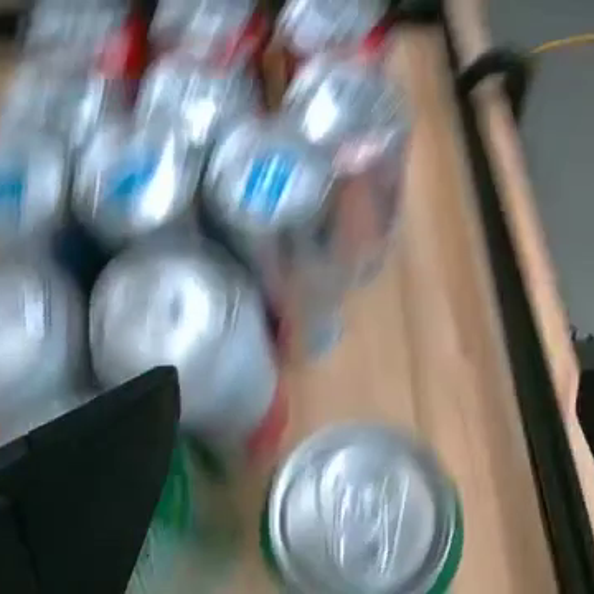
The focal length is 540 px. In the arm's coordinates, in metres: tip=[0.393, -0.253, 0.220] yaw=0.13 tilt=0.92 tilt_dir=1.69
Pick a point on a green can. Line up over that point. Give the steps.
Green can: at (362, 505)
Spot straight below the gripper: (374, 468)
Gap right in the image ~ -0.004 m
Gap up in the image ~ -0.011 m
Image right, in the arm's axes = (cos(yaw), sin(yaw)) = (cos(0.13), sin(0.13)) = (0.992, 0.130)
Image up, in the arm's axes = (-sin(yaw), cos(yaw)) = (-0.130, 0.992)
Move = gap right * image right + gap up * image up = -0.004 * (0.992, 0.130) + (-0.011) * (-0.130, 0.992) = (-0.003, -0.011) m
Goal = tip + move = (0.393, -0.253) + (-0.003, -0.011) = (0.390, -0.264) m
Length of the move = sqrt((-0.003)**2 + (-0.011)**2) = 0.011 m
Already lined up (within 0.02 m)? 0.011 < 0.02, so yes
